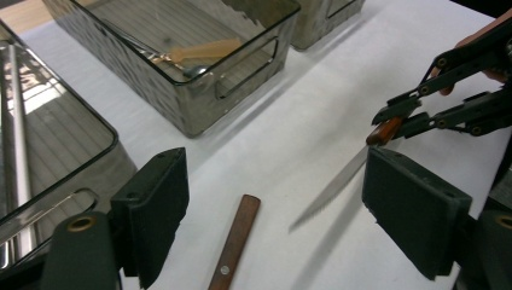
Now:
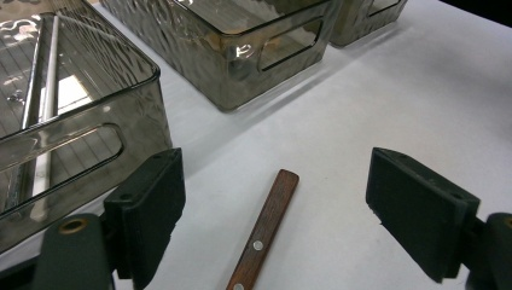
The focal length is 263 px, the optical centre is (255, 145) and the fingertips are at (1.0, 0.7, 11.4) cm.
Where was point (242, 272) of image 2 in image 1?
out of view
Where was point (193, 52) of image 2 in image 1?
[154, 88]
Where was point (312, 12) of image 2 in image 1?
[265, 38]
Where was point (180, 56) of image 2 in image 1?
[142, 87]
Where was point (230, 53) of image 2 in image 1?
[186, 96]
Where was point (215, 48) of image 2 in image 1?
[172, 92]
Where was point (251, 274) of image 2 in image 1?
out of view
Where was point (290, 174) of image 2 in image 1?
[252, 199]
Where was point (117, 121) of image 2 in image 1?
[88, 184]
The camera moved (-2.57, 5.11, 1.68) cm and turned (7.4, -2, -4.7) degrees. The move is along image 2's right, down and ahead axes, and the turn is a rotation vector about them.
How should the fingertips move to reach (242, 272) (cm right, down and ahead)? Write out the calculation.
In image 1: out of view, so can't triangulate
Depth ≈ 15.1 cm
Right of the camera = (x - centre x) × depth / focal length = (242 - 255) × 15.1 / 263 = -0.7 cm
Down from the camera = (y - centre y) × depth / focal length = (272 - 145) × 15.1 / 263 = 7.3 cm
Offset = (right, down, depth) - fingertips = (-0.7, 7.3, 15.1) - (1.0, 0.7, 11.4) = (-1.7, 6.6, 3.7) cm
Is that point where the fingertips would close? no
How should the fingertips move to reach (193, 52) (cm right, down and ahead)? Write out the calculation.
In image 1: (154, 88)
Lens distortion: small
Without the rotation = (154, 88) rotated by (-7.4, 2, 4.7) degrees = (170, 116)
Parallax in y = 116 - 52 = 64 px
Pixels from centre = 116 - 145 = -29 px
Depth = (focal length × move down - pixels from centre × move ahead) / parallax = (263 × 5.11 - (-29) × 1.68) / 64 = (1343.93 - (-48.72)) / 64 = 1392.65 / 64 = 21.8 cm
Right of the camera = (x - centre x) × depth / focal length = (193 - 255) × 21.8 / 263 = -5.1 cm
Down from the camera = (y - centre y) × depth / focal length = (52 - 145) × 21.8 / 263 = -7.7 cm
Offset = (right, down, depth) - fingertips = (-5.1, -7.7, 21.8) - (1.0, 0.7, 11.4) = (-6.1, -8.4, 10.4) cm
Is that point where the fingertips would close? no
